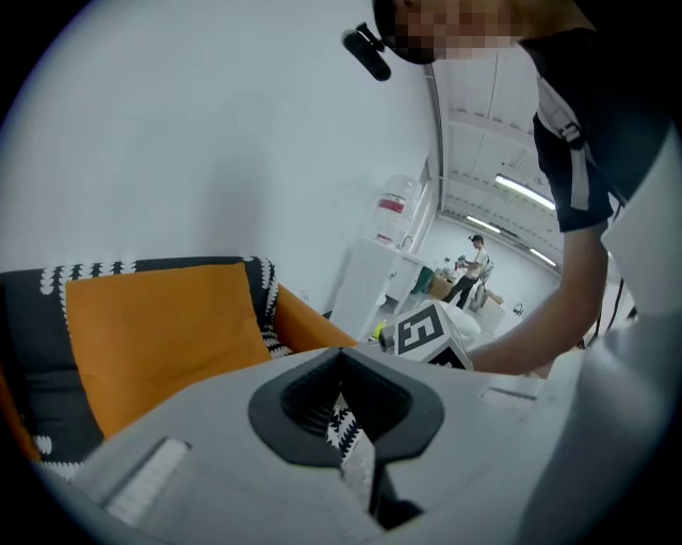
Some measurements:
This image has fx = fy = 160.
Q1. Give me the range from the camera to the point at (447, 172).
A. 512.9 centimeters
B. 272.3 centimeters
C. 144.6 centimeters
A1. B

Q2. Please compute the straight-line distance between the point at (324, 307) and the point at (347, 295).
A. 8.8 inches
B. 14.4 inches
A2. A

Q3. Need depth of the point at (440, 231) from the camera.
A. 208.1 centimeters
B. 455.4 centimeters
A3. B

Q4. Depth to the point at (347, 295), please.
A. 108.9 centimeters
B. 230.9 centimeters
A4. A

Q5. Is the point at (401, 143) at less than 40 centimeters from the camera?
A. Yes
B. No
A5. B

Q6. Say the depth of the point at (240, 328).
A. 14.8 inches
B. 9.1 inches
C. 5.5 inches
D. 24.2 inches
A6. A

